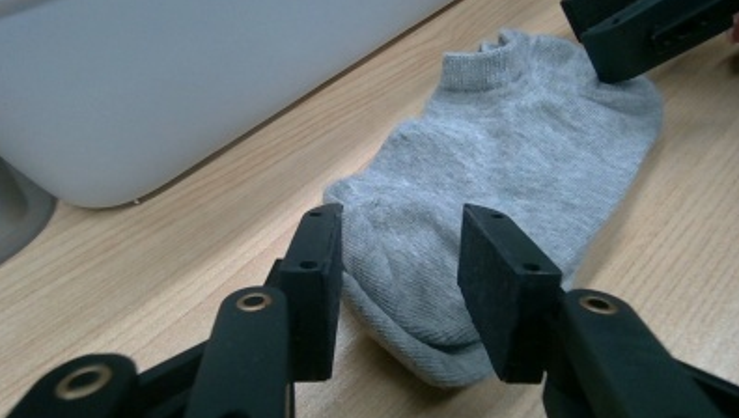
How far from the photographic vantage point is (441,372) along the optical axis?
9.9 cm

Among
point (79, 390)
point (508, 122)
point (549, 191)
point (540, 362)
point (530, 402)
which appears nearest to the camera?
point (79, 390)

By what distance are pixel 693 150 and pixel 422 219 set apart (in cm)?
11.8

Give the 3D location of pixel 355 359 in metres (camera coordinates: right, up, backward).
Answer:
(-0.004, -0.043, -0.115)

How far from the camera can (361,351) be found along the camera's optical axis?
0.114m

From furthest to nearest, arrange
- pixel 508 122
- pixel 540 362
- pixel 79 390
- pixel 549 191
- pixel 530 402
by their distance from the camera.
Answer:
1. pixel 508 122
2. pixel 549 191
3. pixel 530 402
4. pixel 540 362
5. pixel 79 390

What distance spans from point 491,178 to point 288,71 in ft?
0.318

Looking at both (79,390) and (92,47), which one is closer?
(79,390)

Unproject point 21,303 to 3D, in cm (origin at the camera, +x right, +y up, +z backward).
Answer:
(-11.7, -3.2, -13.3)

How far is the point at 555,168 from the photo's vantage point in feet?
0.442

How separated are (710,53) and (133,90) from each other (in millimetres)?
250

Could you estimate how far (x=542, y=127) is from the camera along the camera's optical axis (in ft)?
0.488

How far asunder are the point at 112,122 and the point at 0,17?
0.038 meters

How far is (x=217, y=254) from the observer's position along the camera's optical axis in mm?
140

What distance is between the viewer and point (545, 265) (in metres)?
0.070

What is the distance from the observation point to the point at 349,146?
17.0cm

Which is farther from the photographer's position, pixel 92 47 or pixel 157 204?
pixel 157 204

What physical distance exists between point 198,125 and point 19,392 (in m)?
0.101

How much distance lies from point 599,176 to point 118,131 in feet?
0.528

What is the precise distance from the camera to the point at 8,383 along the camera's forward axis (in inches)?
4.57

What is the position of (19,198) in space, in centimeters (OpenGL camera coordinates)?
(-14.2, 0.4, -16.1)

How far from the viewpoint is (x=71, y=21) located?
10.9 centimetres

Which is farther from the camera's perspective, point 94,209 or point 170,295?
point 94,209
